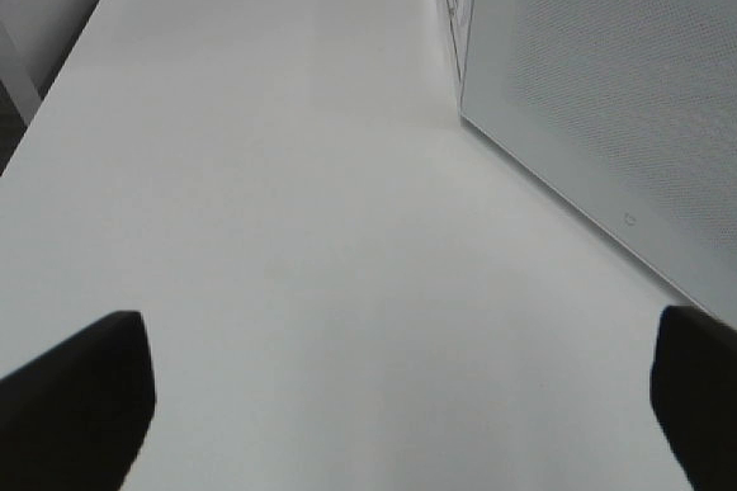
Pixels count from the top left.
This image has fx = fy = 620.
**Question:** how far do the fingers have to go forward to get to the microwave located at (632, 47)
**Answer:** Projected onto the approach axis, the distance from the fingertips to the microwave located at (632, 47) comes to 26.2cm.

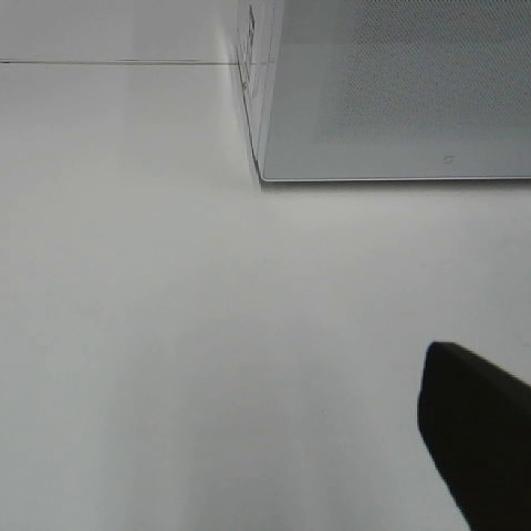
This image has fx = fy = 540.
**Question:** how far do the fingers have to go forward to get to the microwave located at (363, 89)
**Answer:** Projected onto the approach axis, the distance from the fingertips to the microwave located at (363, 89) comes to 35.7cm.

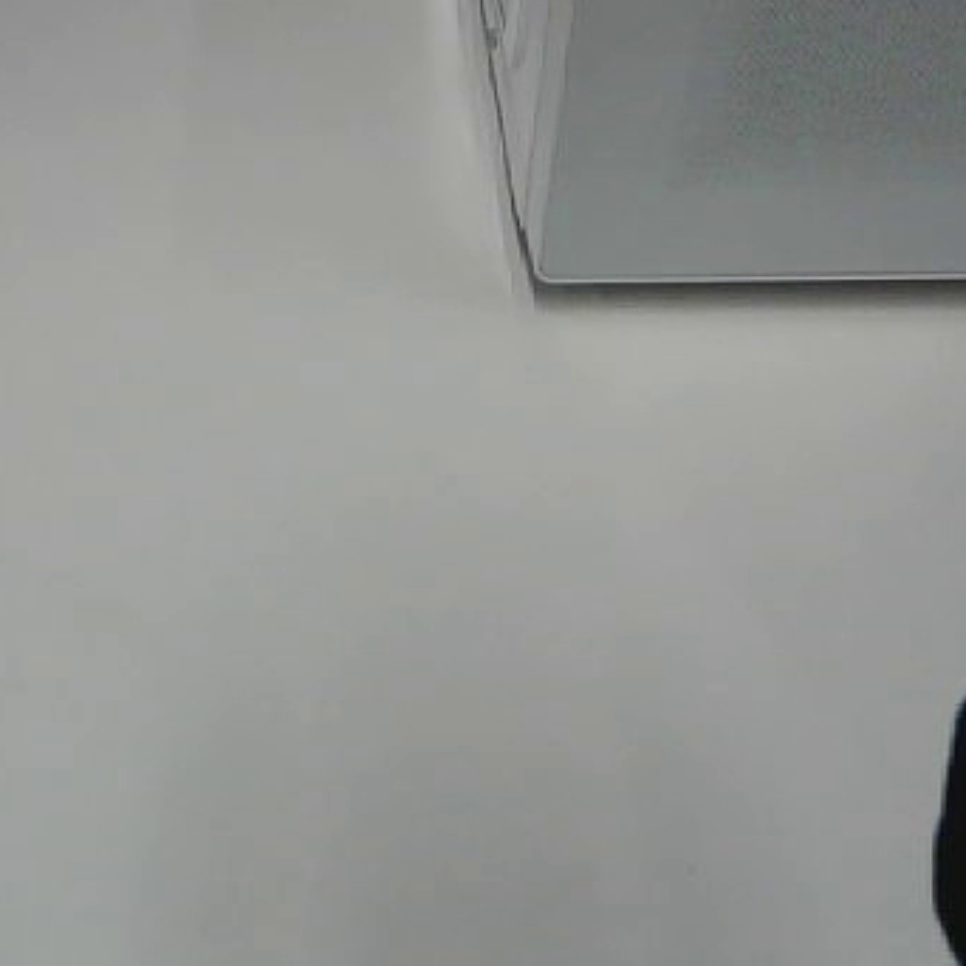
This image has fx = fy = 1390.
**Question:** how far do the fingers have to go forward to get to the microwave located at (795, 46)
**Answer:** Projected onto the approach axis, the distance from the fingertips to the microwave located at (795, 46) comes to 35.6cm.

